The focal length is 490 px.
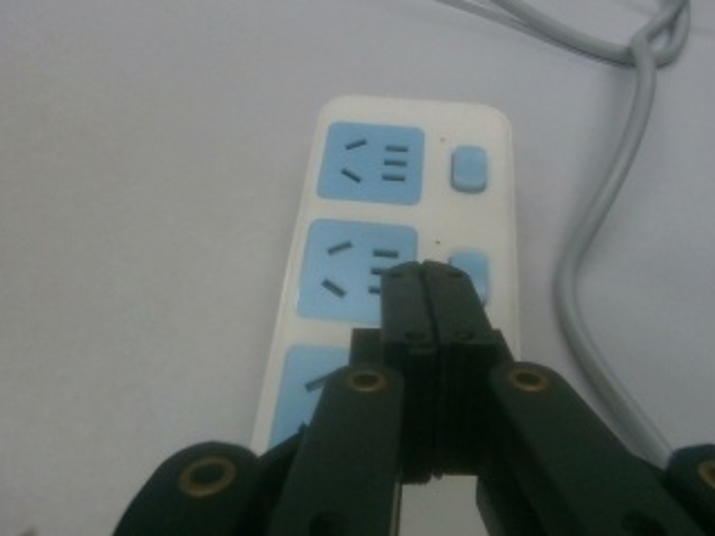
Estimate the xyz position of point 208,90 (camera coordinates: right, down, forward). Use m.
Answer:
(-0.067, -0.080, 0.222)

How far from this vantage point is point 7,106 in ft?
0.72

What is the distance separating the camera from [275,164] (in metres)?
0.20

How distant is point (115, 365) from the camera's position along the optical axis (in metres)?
0.17

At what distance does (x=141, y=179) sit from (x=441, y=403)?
16.9cm

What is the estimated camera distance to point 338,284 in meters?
0.15

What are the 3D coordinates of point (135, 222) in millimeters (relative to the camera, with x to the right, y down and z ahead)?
(-86, -18, 191)

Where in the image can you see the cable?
[595, 224]

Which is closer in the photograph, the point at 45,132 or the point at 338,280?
the point at 338,280

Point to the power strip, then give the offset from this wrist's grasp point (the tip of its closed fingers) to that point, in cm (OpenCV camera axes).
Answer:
(374,168), offset (-0.7, -4.0, 5.4)

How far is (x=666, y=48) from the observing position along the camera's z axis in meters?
0.23

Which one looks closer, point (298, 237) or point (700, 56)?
point (298, 237)

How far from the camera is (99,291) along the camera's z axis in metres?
0.18

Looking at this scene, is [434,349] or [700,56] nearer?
[434,349]

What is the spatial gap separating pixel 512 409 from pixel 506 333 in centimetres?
7.5

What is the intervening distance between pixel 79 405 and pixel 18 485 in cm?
2.7

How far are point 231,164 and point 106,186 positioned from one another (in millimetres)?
50

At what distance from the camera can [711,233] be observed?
0.19 meters

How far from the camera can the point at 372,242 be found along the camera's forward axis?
0.501 feet
